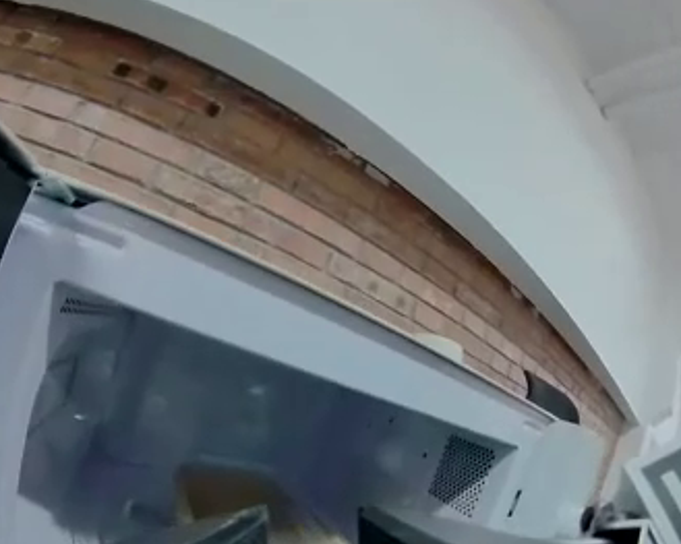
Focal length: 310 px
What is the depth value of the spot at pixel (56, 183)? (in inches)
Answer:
around 3.0 in
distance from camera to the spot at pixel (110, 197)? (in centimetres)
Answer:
around 8.9 cm
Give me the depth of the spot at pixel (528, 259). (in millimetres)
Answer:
around 806 mm
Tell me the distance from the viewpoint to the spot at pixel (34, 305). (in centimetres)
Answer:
around 7.2 cm
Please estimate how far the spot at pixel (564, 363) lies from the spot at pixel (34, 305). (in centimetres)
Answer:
around 155.9 cm
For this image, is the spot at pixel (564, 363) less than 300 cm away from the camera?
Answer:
yes
